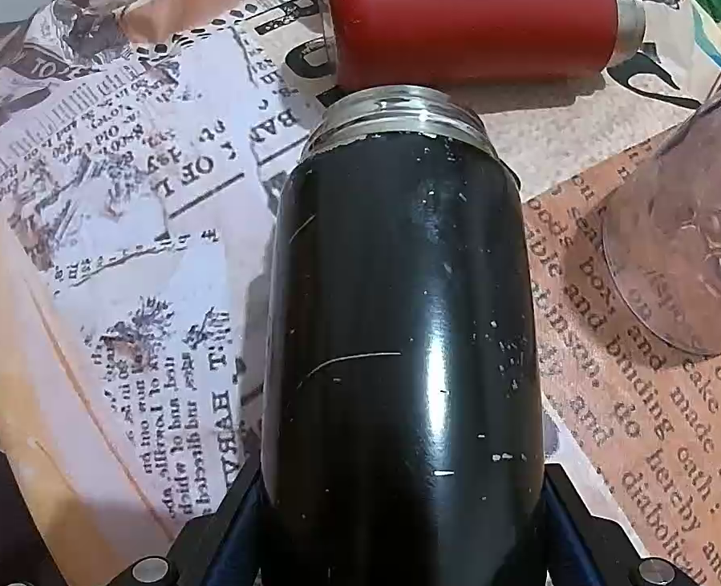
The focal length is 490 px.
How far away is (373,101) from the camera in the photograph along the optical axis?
4.30 inches

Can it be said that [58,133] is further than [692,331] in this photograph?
Yes

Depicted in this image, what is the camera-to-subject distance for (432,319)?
0.285 ft

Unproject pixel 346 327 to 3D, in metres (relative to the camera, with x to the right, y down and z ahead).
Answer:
(-0.003, 0.006, 0.088)

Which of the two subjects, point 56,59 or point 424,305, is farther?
point 56,59

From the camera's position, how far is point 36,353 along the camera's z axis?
0.499 ft

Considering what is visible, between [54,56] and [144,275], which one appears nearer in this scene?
[144,275]

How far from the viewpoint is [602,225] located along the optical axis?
0.529 feet

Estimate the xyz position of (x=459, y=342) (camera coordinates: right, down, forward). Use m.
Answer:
(0.017, 0.009, 0.086)

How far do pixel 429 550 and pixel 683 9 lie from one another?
43.0 cm

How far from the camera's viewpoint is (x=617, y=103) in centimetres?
18.6

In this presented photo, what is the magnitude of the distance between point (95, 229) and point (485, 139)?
0.144 metres

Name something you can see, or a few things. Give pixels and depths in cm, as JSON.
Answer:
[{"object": "black flask", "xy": [405, 382], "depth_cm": 8.3}, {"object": "red flask", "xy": [469, 22], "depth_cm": 15.1}]

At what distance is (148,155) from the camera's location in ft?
0.601

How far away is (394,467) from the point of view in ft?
0.256

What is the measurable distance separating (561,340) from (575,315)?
0.010 meters

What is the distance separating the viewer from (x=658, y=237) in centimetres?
12.9

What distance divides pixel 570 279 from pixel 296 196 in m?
0.097
